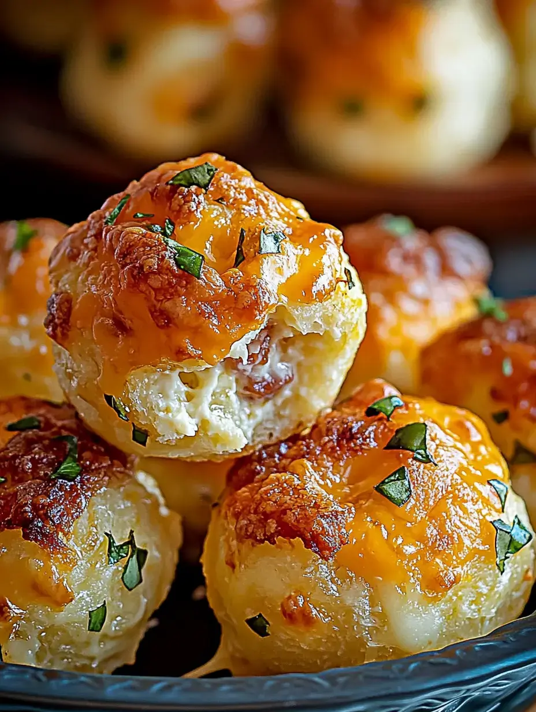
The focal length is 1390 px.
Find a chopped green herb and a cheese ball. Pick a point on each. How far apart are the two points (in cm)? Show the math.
Chopped green herb: at (134, 565), depth ≈ 22.2 cm
Cheese ball: at (365, 540), depth ≈ 21.1 cm
Difference in the image plane ≈ 3.7 cm
Depth difference = 22.2 − 21.1 = 1.1 cm
Distance = √(difference in the image plane² + depth difference²) = √(3.7² + 1.1²) = 3.9 cm
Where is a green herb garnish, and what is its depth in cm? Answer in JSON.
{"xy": [509, 540], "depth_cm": 22.0}
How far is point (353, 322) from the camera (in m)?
0.221
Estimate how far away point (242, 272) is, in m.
0.209
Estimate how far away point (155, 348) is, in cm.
20.6
